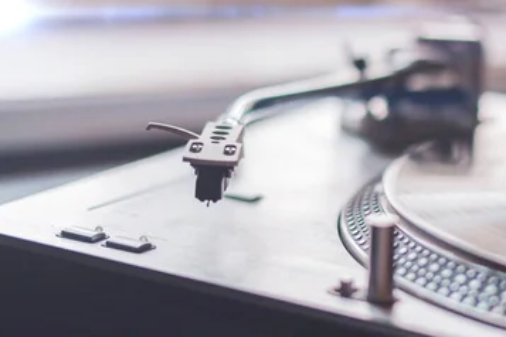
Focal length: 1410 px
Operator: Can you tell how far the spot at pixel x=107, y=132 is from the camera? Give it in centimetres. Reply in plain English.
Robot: The depth of the spot at pixel x=107, y=132 is 72.4 centimetres.
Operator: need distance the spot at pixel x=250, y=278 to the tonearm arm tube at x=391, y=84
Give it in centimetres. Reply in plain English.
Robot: The spot at pixel x=250, y=278 and the tonearm arm tube at x=391, y=84 are 20.8 centimetres apart.
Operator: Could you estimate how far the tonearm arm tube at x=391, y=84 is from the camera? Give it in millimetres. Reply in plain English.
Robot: Seen from the camera, the tonearm arm tube at x=391, y=84 lies at a depth of 628 millimetres.
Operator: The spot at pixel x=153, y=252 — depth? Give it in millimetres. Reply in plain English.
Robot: From where the picture was taken, the spot at pixel x=153, y=252 is about 453 millimetres away.
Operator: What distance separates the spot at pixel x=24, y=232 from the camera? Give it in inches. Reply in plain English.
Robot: The distance from the camera to the spot at pixel x=24, y=232 is 18.2 inches.
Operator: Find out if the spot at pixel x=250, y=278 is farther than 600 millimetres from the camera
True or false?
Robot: false
